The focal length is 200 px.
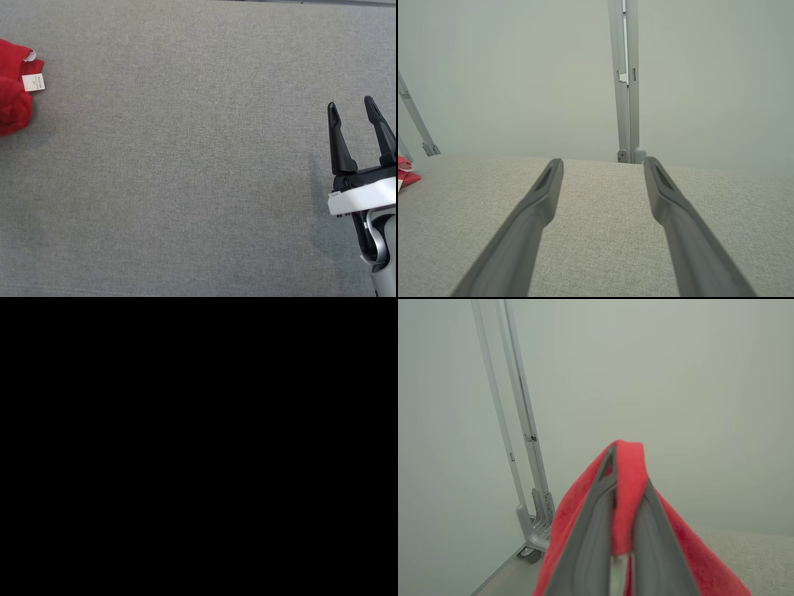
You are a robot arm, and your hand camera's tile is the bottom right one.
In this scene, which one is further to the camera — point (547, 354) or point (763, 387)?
point (547, 354)

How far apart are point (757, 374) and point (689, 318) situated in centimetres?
24.0

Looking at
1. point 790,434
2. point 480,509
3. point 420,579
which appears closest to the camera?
point 790,434

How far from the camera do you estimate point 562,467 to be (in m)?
0.879

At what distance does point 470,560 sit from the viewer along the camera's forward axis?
2.210 feet

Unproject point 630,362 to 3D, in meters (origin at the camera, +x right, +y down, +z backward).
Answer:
(0.111, -0.272, -0.627)

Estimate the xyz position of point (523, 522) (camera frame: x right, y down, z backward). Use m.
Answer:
(-0.291, 0.303, -0.853)

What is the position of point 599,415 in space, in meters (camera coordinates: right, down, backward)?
(0.015, -0.118, -0.730)

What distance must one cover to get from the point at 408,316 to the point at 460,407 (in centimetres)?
25.0

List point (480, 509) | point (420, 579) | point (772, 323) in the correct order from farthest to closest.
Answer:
point (480, 509), point (420, 579), point (772, 323)

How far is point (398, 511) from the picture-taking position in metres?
0.509

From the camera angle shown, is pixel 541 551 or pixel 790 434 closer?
pixel 790 434

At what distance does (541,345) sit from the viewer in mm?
744

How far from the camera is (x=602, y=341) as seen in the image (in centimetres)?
64.6

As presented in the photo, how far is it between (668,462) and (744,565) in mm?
399

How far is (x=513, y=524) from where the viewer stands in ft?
2.701

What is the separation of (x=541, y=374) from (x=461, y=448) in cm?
37.2

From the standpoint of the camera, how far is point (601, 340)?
64.6 cm

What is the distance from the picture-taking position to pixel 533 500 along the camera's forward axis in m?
0.941

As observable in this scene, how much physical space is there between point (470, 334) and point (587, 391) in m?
0.404

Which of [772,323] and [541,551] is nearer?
[772,323]

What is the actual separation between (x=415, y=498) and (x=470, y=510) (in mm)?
164

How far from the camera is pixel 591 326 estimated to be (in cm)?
64.6
